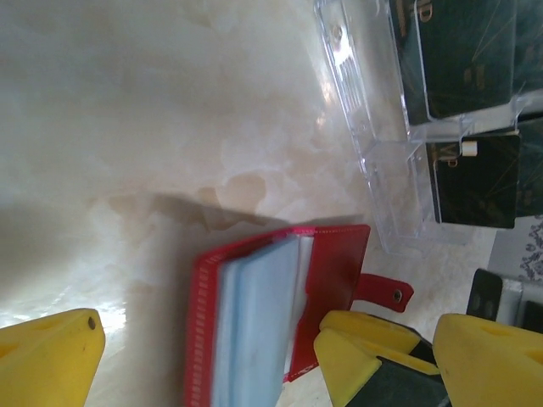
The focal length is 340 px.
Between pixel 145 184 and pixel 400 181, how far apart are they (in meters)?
0.21

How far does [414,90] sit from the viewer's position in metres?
0.19

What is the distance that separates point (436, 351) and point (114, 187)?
116mm

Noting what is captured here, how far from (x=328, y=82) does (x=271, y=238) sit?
0.304 feet

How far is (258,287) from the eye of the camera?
146mm

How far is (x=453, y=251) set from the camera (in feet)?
1.37

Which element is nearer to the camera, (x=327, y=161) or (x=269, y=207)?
(x=269, y=207)

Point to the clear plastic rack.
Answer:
[373,162]

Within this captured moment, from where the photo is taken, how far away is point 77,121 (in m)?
0.11

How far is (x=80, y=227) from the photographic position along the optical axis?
0.11m

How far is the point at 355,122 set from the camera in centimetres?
21.1

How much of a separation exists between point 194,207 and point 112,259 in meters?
0.04

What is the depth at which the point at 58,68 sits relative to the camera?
0.327 ft

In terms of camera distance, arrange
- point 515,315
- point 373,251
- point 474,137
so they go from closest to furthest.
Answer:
1. point 515,315
2. point 474,137
3. point 373,251

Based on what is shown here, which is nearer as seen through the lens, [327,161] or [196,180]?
[196,180]

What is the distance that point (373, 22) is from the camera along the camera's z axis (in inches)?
7.99

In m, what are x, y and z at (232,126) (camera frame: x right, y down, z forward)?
(-0.015, -0.035, 0.148)

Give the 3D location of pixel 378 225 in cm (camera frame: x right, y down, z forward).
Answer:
(8.9, 1.5, 26.3)
